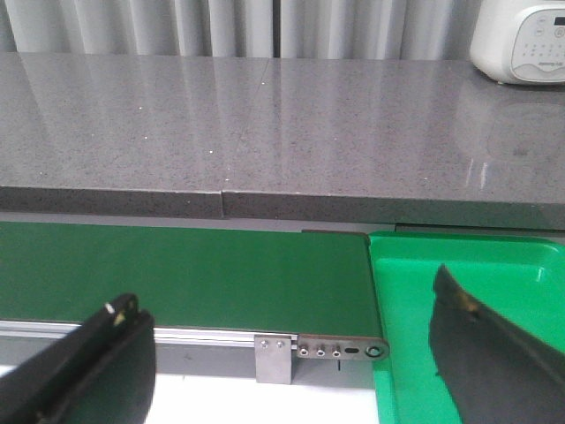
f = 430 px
delta depth point (31,147) vs point (416,344)?
[A] 4.4 cm [B] 2.2 cm [C] 18.4 cm [D] 9.0 cm
C
How far into the scene is point (328,67), counting from the camera?
[A] 57.6 cm [B] 32.7 cm [C] 178.9 cm [D] 101.5 cm
D
40 cm — is point (72,191) closer than that to the camera?
[A] Yes [B] No
B
Estimate the depth separation of point (304,134) relative to point (329,177).
[A] 11.6 cm [B] 6.2 cm
A
Depth of point (158,238) from the viewer?
[A] 50.7 cm [B] 97.8 cm
A
